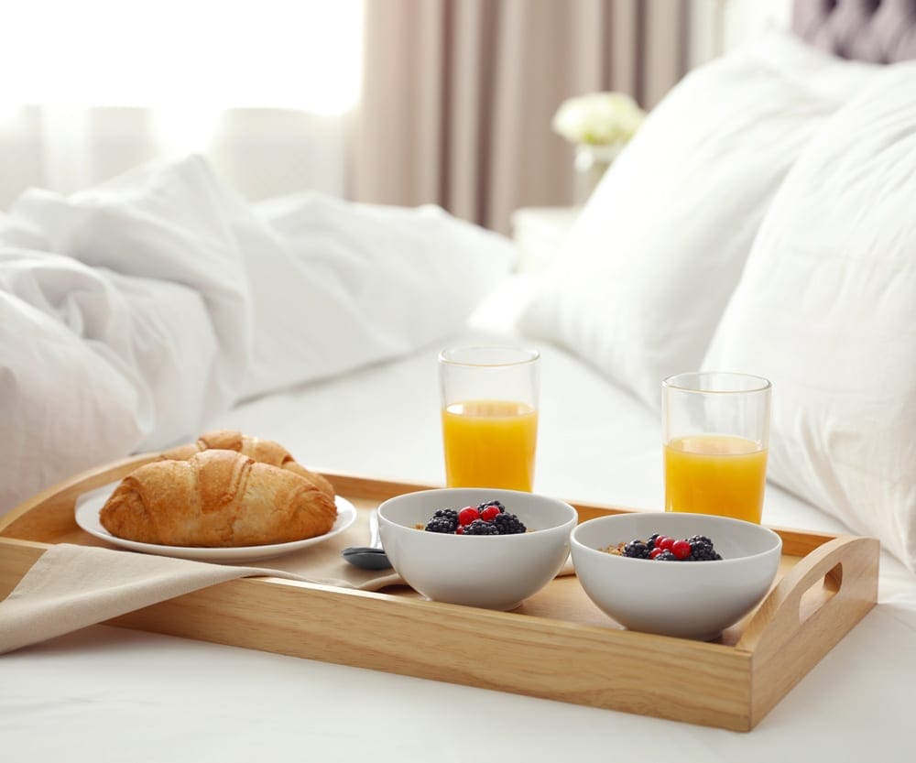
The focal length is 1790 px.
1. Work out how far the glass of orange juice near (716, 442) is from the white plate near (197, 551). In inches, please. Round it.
15 in
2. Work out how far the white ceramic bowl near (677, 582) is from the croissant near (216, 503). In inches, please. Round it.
14 in
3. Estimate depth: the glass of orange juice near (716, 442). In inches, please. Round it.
52 in
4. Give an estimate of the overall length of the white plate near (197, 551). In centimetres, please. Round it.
21 cm
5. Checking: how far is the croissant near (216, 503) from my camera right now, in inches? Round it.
52 in
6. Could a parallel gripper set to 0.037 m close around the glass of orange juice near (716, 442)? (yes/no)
no
